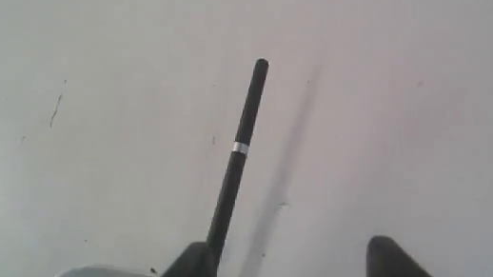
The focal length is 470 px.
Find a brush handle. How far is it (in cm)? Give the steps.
Location: (219, 227)
Endpoints: (212, 251), (264, 60)
Size in pixels = √((264 - 212)² + (251 - 60)²) = 198 px
Physical size ≈ 13.2 cm
Depth = focal length · physical size / size in pixels = 470 · 13.2 / 198 = 31.3 cm
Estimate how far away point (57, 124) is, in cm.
37.1
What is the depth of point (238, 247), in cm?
29.2
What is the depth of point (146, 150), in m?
0.336
